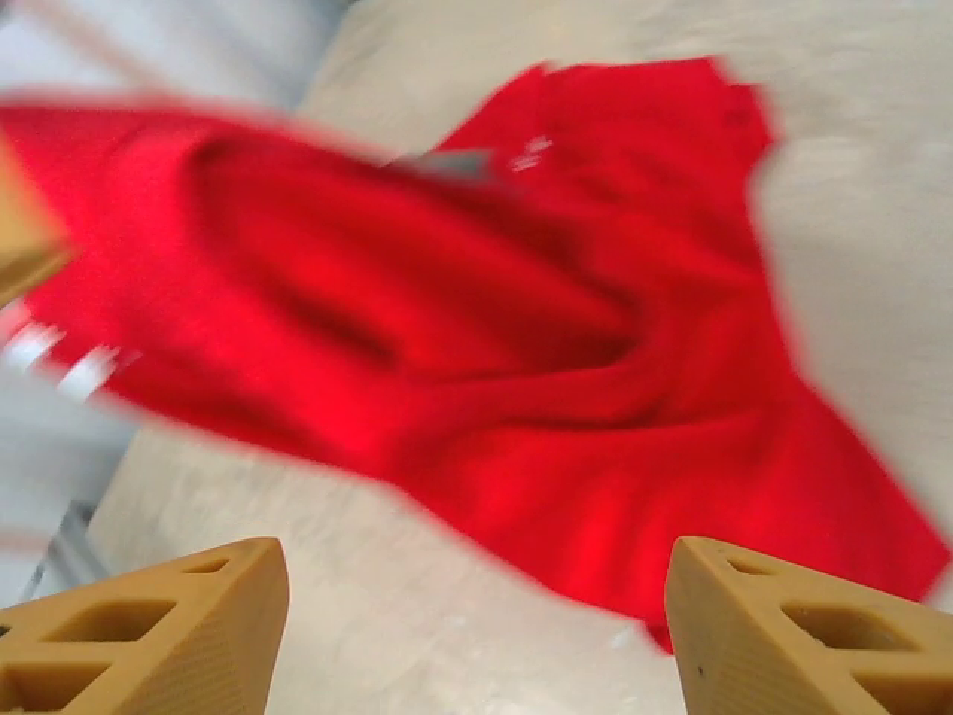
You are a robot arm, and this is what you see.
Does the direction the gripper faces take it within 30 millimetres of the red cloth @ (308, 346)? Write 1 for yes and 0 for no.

0

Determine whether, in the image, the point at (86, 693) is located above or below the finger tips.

below

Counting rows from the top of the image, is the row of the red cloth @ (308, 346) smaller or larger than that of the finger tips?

smaller

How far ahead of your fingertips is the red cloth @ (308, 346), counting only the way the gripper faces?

approx. 8.7 centimetres

